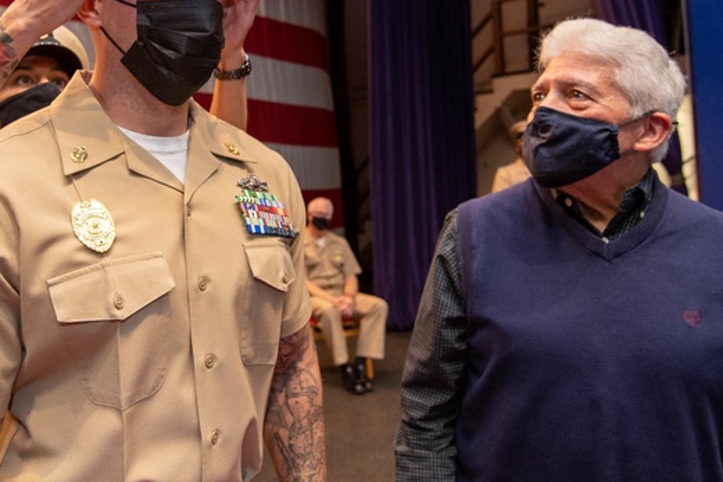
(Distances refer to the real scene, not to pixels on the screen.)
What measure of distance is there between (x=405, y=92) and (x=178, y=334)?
23.2ft

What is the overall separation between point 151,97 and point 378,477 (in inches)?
114

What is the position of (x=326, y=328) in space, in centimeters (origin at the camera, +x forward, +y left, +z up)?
(523, 25, -59)

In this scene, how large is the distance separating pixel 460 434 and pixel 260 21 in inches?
246

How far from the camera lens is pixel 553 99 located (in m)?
1.28

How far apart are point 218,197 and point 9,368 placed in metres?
0.34

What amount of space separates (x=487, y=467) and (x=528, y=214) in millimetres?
393

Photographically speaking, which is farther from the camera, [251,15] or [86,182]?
[251,15]

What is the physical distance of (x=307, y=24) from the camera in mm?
7685

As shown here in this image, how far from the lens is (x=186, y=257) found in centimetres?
91

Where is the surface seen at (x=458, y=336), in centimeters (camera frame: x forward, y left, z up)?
(125, -15, -15)

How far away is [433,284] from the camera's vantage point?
1269mm

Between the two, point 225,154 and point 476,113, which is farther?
point 476,113

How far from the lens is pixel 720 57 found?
521cm

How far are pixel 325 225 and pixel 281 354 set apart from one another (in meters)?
4.37

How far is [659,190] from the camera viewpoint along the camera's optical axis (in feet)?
4.15

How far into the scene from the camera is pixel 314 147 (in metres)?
7.76

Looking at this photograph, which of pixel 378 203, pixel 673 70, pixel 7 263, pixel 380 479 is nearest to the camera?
pixel 7 263

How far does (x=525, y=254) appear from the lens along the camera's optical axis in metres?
1.21

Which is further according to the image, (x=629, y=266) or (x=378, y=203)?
(x=378, y=203)

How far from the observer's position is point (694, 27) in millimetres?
5327

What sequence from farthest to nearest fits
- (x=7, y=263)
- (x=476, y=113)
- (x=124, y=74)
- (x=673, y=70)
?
(x=476, y=113), (x=673, y=70), (x=124, y=74), (x=7, y=263)

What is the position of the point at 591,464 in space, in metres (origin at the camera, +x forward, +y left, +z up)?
(1.14, -0.32, -0.31)
